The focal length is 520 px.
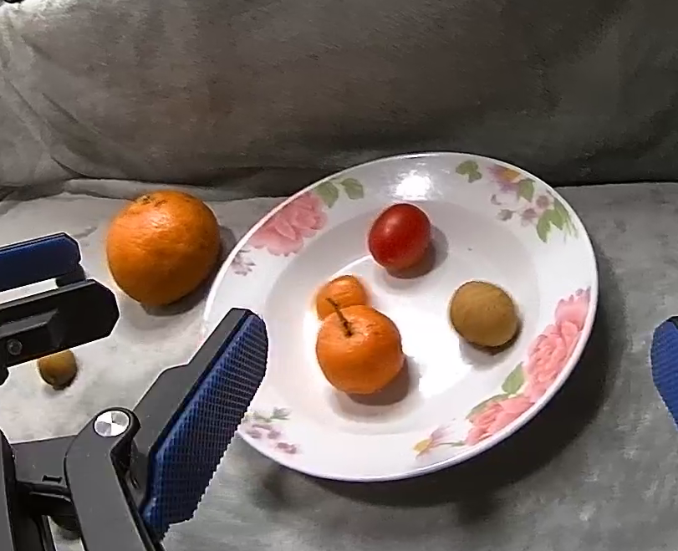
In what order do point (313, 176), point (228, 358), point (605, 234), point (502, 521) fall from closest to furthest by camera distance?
point (228, 358) < point (502, 521) < point (605, 234) < point (313, 176)

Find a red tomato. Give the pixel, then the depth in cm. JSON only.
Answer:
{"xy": [400, 237], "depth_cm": 24.6}

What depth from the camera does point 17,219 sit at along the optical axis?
0.473 metres

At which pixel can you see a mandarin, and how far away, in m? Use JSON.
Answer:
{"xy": [361, 348], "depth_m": 0.203}

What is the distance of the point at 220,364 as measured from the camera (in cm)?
10.3

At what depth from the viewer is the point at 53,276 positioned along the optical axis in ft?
0.710

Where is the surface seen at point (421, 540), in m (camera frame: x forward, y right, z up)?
(0.171, 0.025, -0.099)

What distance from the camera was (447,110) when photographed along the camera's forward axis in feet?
0.847

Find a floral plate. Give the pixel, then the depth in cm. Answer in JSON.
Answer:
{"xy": [562, 235], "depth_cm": 20.8}

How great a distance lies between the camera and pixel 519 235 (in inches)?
9.03

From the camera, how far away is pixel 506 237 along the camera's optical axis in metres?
0.235

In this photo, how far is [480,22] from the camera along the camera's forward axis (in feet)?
0.698

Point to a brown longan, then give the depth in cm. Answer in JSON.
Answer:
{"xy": [484, 314], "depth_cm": 20.2}

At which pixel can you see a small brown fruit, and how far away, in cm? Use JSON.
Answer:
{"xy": [58, 369], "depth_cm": 28.4}

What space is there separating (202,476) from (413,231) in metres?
0.178

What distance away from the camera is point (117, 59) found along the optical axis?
29.9 centimetres

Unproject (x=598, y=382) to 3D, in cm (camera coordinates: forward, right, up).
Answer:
(18.6, 10.1, -4.7)

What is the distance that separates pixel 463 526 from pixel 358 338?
0.274 feet

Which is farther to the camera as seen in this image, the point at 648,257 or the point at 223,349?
the point at 648,257

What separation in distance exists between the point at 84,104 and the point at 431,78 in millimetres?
272

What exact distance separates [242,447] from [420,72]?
0.662ft

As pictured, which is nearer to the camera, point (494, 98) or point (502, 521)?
point (502, 521)

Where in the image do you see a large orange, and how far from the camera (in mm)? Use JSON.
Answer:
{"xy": [162, 245], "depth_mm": 278}
